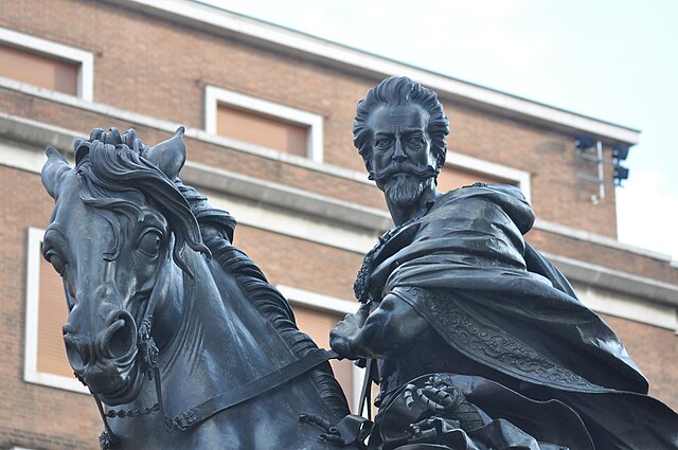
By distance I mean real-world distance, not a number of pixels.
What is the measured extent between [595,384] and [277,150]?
34.7 m

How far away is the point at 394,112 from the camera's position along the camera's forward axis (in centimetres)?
1088

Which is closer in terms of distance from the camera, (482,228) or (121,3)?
(482,228)

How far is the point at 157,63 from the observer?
154 feet

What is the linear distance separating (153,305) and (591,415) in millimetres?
2000

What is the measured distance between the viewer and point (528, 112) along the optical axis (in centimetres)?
5166

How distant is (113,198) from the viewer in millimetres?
9797

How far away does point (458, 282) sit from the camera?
1023 cm

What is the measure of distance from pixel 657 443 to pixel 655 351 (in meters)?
39.7

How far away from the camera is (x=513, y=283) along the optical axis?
1027 centimetres

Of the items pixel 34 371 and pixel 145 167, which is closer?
pixel 145 167

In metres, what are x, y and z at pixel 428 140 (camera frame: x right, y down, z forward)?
(0.40, -0.38, 10.86)

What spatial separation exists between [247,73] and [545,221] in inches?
278

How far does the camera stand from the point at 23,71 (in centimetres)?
4422

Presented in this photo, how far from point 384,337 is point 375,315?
0.34 ft

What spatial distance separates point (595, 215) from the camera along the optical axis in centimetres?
5306

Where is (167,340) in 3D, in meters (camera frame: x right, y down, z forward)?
(-0.71, 0.48, 10.02)

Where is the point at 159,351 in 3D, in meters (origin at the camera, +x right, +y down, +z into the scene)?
(-0.75, 0.52, 9.99)

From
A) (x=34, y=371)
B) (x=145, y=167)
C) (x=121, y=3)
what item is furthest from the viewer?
(x=121, y=3)

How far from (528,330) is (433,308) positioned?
44 centimetres

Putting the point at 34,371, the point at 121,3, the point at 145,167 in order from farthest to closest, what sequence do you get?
the point at 121,3
the point at 34,371
the point at 145,167

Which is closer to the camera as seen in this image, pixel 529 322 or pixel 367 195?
pixel 529 322

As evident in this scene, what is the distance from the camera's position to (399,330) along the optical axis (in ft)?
33.4
